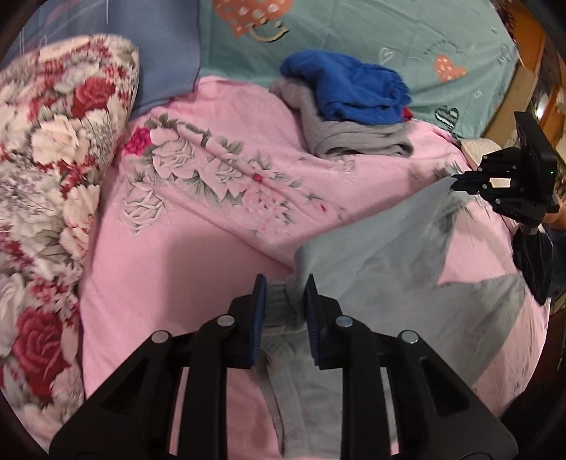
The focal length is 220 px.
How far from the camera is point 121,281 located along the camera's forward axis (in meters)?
0.169

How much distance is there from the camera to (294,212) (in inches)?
10.24

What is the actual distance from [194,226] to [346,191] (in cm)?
20.8

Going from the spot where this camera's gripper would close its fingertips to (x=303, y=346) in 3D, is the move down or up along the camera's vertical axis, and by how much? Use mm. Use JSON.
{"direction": "down", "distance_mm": 60}

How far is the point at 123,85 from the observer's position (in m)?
0.196

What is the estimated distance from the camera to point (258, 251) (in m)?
0.224

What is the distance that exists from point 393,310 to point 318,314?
15.0cm

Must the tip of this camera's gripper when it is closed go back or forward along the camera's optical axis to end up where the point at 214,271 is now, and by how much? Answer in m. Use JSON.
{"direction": "forward", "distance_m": 0.072}

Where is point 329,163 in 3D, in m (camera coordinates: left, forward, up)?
(-0.070, 0.307, 0.092)

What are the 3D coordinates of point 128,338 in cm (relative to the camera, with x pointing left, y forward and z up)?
(14.1, 14.2, -10.2)

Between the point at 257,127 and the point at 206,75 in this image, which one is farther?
the point at 206,75

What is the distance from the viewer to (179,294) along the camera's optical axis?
18.1 centimetres

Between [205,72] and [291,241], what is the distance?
0.425 m

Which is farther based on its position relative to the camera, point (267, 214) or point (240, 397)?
point (267, 214)

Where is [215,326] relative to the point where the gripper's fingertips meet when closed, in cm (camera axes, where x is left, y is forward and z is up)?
(2.4, -6.0, -0.2)

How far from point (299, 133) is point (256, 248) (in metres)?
0.209

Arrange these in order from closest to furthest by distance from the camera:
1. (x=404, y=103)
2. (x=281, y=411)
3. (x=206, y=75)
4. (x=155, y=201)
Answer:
(x=281, y=411), (x=155, y=201), (x=404, y=103), (x=206, y=75)

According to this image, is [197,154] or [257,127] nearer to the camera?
[197,154]

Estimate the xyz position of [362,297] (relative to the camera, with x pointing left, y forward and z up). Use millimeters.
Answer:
(-74, 184, -66)

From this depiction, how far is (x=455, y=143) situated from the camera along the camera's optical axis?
0.583 m

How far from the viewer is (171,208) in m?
0.224

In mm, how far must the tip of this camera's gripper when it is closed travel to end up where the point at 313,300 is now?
43

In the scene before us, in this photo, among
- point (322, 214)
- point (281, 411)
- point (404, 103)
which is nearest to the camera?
point (281, 411)

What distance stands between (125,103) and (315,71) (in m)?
0.282

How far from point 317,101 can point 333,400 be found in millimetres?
362

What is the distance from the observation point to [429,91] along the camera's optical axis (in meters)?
0.471

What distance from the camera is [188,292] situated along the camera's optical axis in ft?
0.605
